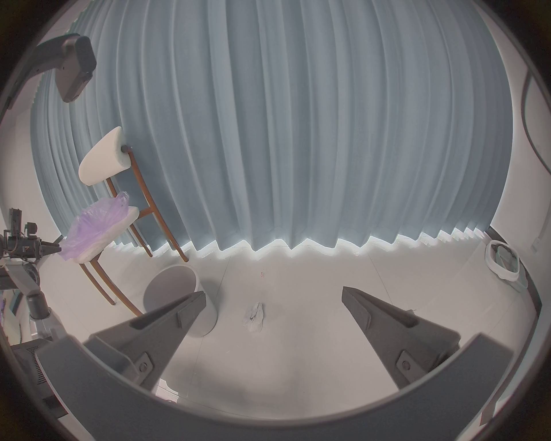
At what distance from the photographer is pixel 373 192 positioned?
2.315 ft

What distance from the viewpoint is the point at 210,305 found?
53.8 centimetres

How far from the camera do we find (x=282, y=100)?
0.494 m

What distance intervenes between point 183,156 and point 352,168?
2.883 ft

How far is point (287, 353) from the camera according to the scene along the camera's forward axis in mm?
439

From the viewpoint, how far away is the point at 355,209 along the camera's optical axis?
2.622 ft

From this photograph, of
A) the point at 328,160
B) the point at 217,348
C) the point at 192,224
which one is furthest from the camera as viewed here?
the point at 192,224

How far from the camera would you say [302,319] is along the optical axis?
56.0cm

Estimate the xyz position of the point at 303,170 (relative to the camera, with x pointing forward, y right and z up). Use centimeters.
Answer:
(69.7, 13.9, 24.3)

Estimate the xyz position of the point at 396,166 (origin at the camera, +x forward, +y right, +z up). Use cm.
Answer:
(58.6, 60.2, 26.7)

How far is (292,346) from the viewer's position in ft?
1.519

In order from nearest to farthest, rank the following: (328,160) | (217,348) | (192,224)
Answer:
(217,348)
(328,160)
(192,224)

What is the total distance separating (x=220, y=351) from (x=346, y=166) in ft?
3.056

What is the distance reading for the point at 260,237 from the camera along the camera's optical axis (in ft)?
2.956

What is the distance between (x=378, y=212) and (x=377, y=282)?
1.345ft

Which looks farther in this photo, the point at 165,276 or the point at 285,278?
the point at 285,278

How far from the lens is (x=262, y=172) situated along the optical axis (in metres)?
0.708

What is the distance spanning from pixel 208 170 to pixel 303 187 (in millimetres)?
483

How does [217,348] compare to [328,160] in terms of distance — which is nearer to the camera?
[217,348]

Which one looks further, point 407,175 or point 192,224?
point 192,224

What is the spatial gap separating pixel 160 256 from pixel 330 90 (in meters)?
1.452

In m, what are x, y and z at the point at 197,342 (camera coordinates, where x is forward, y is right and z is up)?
(0.467, -0.325, -0.502)

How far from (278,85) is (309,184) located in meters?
0.485
